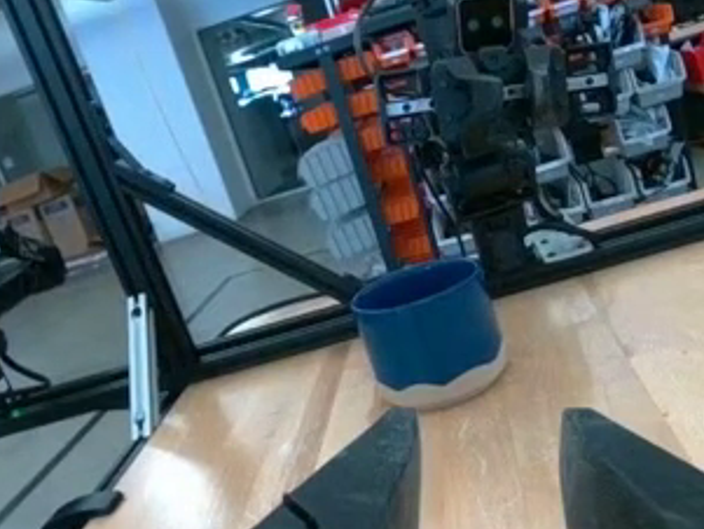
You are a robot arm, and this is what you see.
* **range to the spot at pixel x=155, y=324 (cm):** 78.4
* **the spot at pixel x=492, y=335 vs the spot at pixel x=630, y=443 farther:** spot at pixel x=492, y=335
* **line length the spot at pixel x=630, y=443 to the spot at pixel x=529, y=511 (cm):** 33.0
* **the spot at pixel x=321, y=317 rearward offset from the spot at pixel x=485, y=385 (cm):** 26.6
* **Euclidean distance the spot at pixel x=492, y=335 to the spot at pixel x=209, y=183 (cm):** 522.0
* **the spot at pixel x=529, y=511 vs the spot at pixel x=209, y=183 nearer:** spot at pixel x=529, y=511
